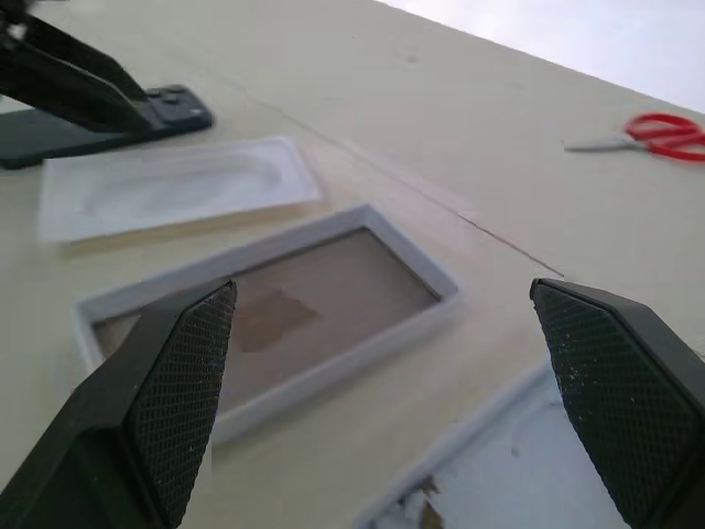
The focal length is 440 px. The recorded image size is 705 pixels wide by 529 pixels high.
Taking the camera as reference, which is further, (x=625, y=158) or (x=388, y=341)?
(x=625, y=158)

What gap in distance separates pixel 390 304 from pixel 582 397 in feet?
0.530

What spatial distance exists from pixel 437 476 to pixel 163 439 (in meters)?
0.146

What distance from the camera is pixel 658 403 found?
0.062m

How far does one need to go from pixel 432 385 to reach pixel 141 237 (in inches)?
7.74

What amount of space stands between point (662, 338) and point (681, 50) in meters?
0.628

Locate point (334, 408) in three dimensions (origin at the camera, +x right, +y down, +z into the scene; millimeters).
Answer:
(-6, 65, 195)

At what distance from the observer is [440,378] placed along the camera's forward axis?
213 millimetres

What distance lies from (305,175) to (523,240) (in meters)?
0.169

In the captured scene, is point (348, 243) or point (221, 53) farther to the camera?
point (221, 53)

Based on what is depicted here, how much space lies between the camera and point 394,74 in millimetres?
518

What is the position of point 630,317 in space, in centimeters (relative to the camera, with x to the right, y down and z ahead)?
(4.7, 0.9, 7.2)

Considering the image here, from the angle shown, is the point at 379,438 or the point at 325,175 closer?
the point at 379,438

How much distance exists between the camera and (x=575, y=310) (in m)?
0.083

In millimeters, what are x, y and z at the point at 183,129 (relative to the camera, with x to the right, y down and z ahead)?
(-136, -112, 359)

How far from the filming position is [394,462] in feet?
0.596

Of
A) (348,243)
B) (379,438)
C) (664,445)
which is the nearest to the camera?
(664,445)

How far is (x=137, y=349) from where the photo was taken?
0.065 meters

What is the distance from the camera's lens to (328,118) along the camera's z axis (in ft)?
1.379

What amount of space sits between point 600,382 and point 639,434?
11 millimetres

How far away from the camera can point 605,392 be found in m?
0.074

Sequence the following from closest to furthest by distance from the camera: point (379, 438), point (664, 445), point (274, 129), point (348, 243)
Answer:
point (664, 445) → point (379, 438) → point (348, 243) → point (274, 129)

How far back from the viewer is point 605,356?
0.241 feet
